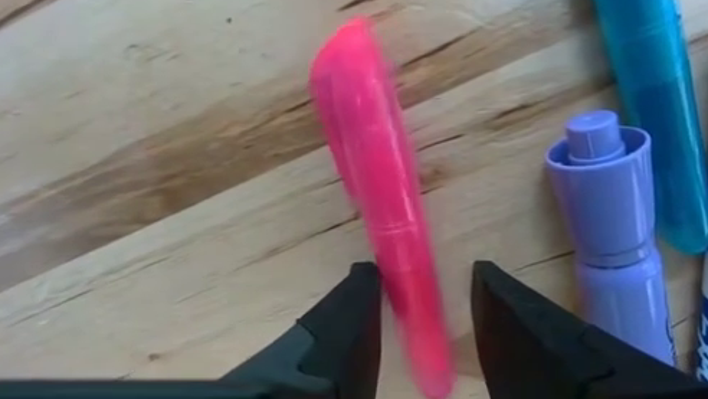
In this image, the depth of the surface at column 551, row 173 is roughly 84 mm.
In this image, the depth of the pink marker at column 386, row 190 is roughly 89 mm.
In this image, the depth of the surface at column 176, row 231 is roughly 108 mm.
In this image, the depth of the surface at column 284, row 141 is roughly 99 mm.
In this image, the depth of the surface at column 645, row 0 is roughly 73 mm.
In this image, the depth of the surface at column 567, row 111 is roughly 91 mm.
